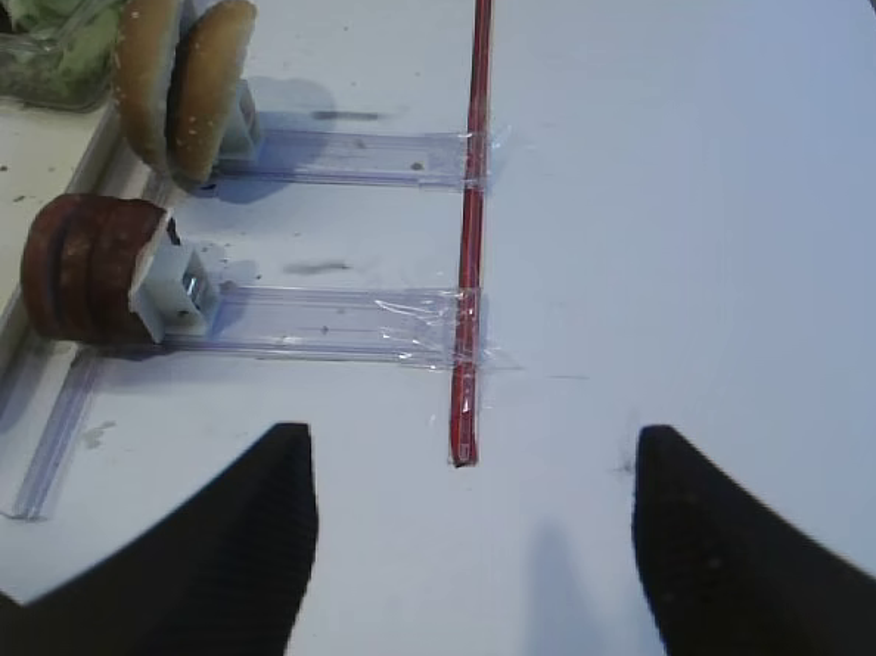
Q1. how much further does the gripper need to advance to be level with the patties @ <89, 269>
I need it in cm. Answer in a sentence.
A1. For the fingertips to be even with the patties @ <89, 269>, the arm must advance 13.3 cm.

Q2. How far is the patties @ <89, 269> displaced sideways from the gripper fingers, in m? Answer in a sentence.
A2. Lining my fingers up with the patties @ <89, 269> takes a sideways move of 0.130 m to the left.

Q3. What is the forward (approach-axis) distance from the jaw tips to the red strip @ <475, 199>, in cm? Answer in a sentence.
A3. The axial distance from the jaws to the red strip @ <475, 199> is 22.5 cm.

